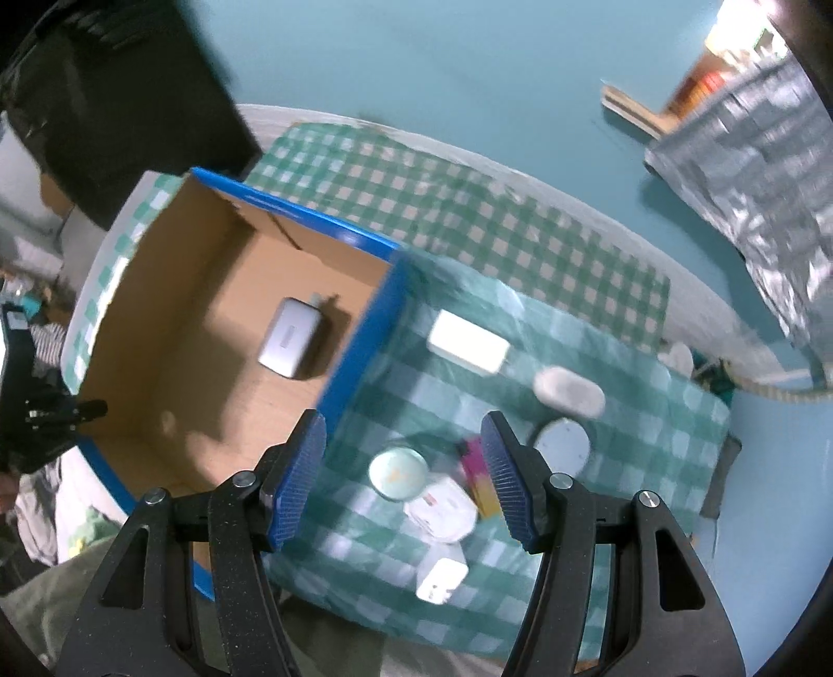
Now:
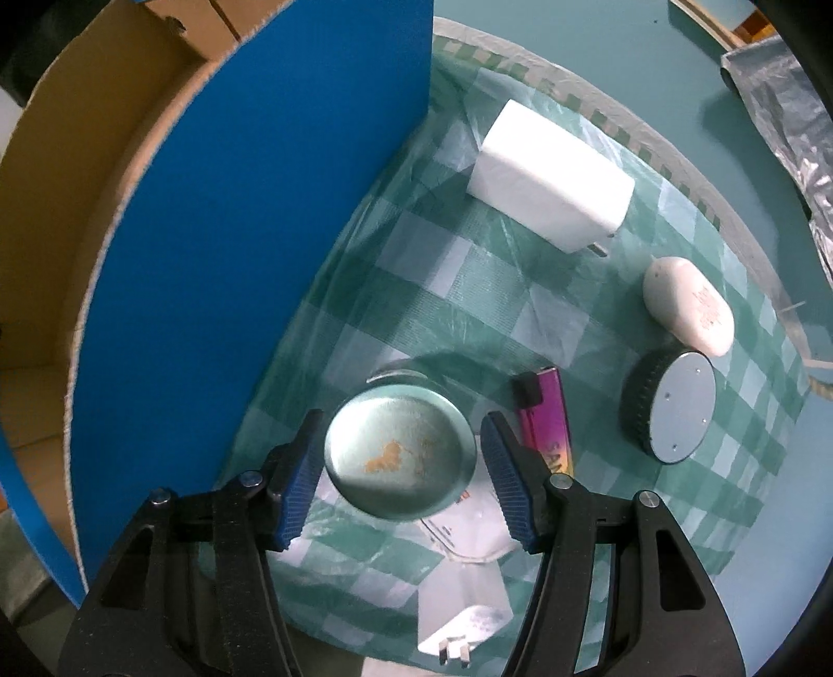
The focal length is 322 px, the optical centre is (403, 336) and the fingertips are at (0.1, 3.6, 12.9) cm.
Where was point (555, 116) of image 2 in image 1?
[480, 287]
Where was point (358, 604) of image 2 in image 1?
[380, 585]
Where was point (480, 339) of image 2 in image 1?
[438, 425]
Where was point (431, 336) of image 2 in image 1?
[413, 424]
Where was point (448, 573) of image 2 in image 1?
[432, 553]
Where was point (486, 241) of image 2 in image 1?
[438, 375]
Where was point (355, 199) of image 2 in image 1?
[370, 354]
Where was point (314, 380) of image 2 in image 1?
[354, 449]
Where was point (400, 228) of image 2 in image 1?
[394, 370]
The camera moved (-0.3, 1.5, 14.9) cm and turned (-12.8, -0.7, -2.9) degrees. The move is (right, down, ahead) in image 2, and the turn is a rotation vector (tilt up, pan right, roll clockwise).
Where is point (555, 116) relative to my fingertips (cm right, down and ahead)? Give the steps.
In image 1: (480, 287)
Lens distortion: too large to triangulate
Depth by eye ~ 13.5 cm
Right of the camera ~ 8.6 cm
Down from the camera ~ -12.4 cm
From the fingertips = (right, down, depth) - fingertips = (8.6, -12.4, 13.5) - (0.1, 3.6, 12.9) = (8.5, -16.0, 0.6) cm
Is that point where the fingertips would close? no
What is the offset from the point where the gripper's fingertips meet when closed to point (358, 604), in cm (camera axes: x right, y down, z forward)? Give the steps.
In image 1: (380, 585)
Lens distortion: significant, but it mostly cancels in the depth
Without the rotation = (380, 585) rotated by (12.8, 0.7, 2.9) degrees = (377, 484)
Parallax in y = 484 - 604 = -120 px
Pixels from centre = 484 - 336 = 148 px
Depth = (focal length * move down - pixels from centre * move ahead) / parallax = (322 * 1.5 - 148 * 14.9) / (-120) = (483 - 2205.2) / (-120) = -1722.2 / (-120) = 14.4 cm
Right of the camera ~ -2.7 cm
Down from the camera ~ 16.3 cm
From the fingertips = (right, down, depth) - fingertips = (-2.7, 16.3, 14.4) - (0.1, 3.6, 12.9) = (-2.8, 12.7, 1.5) cm
Is that point where the fingertips would close? no
